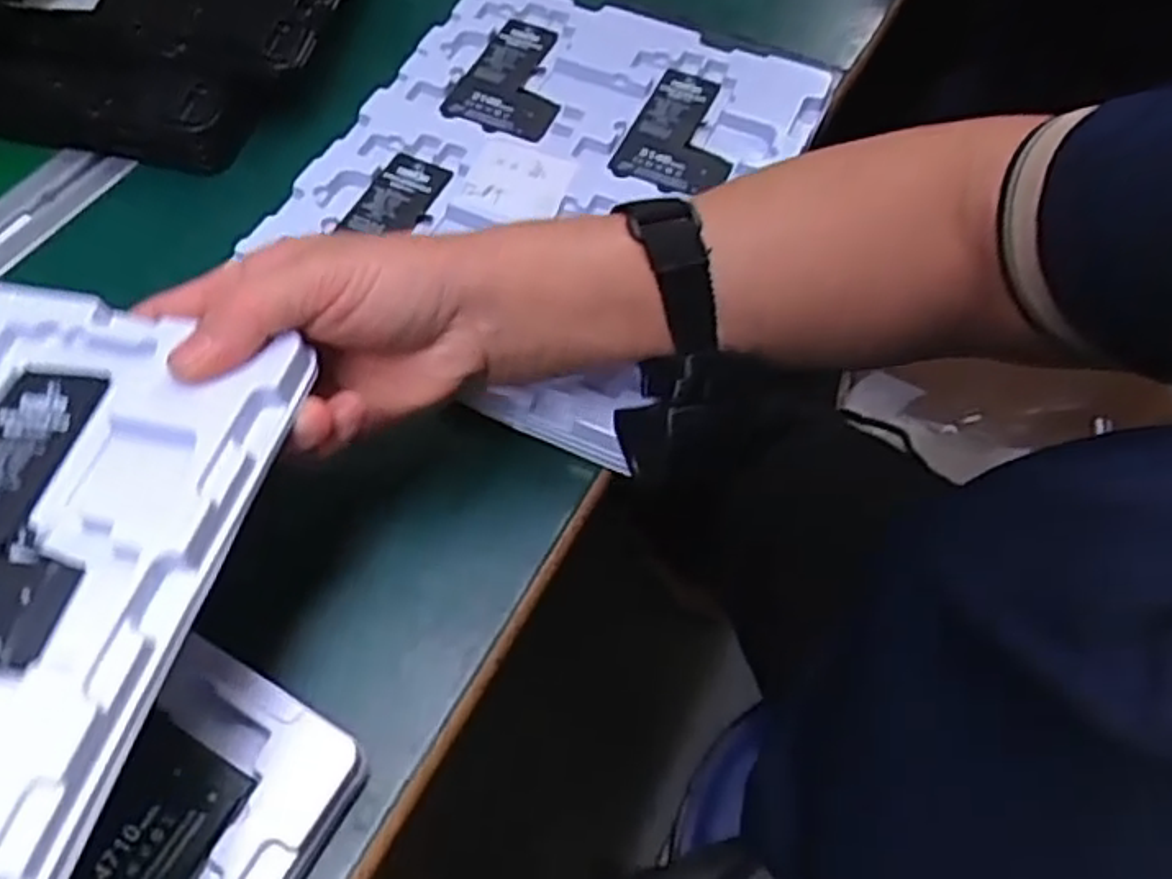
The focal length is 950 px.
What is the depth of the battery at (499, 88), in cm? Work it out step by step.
Edges: (530, 24), (491, 132)
True size ≈ 6.5 cm
Size in pixels = √((530 - 491)² + (132 - 24)²) = 115 px
Depth = focal length · true size / size in pixels = 950 · 6.5 / 115 = 53.7 cm
